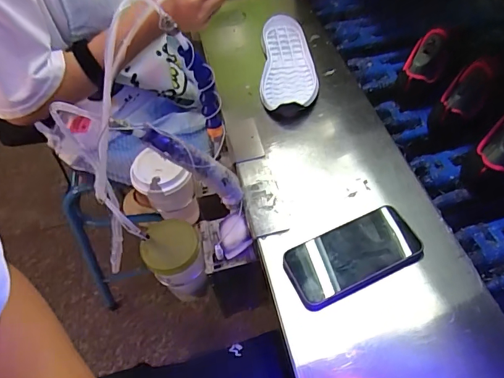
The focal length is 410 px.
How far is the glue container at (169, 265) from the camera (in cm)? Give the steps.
Edges: (180, 220), (180, 300)
True size across the view ≈ 11.5 cm
Apparent size = 300 − 220 = 80 px
Distance from the camera = focal length × true size ÷ apparent size = 410 × 11.5 ÷ 80 = 58.9 cm
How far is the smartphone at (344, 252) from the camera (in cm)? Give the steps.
Edges: (292, 285), (409, 227)
True size across the view ≈ 15.8 cm
Apparent size = √((409 − 292)² + (285 − 227)²) = 131 px
Distance from the camera = focal length × true size ÷ apparent size = 410 × 15.8 ÷ 131 = 49.5 cm
